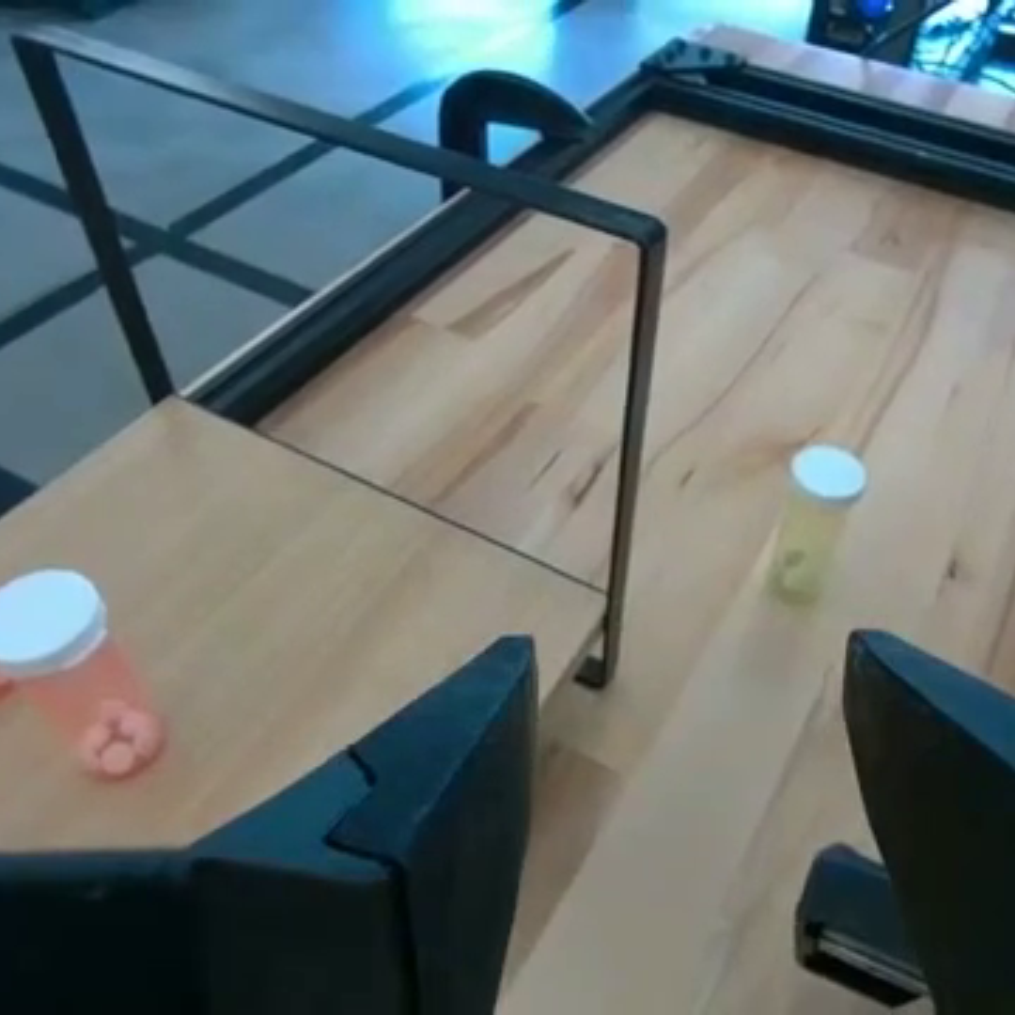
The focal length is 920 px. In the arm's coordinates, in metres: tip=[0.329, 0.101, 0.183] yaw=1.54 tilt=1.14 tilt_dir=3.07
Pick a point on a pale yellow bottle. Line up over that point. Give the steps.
Pale yellow bottle: at (827, 491)
Spot straight below the gripper: below the image
Error right in the image ≈ 0.075 m
Error up in the image ≈ 0.166 m
Image right, in the arm's axes = (cos(yaw), sin(yaw)) = (cos(1.54), sin(1.54)) = (0.031, 1.000)
Image up, in the arm's axes = (-sin(yaw), cos(yaw)) = (-1.000, 0.031)
Move = error right * image right + error up * image up = 0.075 * (0.031, 1.000) + 0.166 * (-1.000, 0.031) = (-0.164, 0.080) m
Goal = tip + move = (0.329, 0.101) + (-0.164, 0.080) = (0.165, 0.181) m
Length of the move = sqrt((-0.164)^2 + 0.080^2) = 0.182 m
Lined up before moving (within 0.02 m)? 0.182 >= 0.02, so no
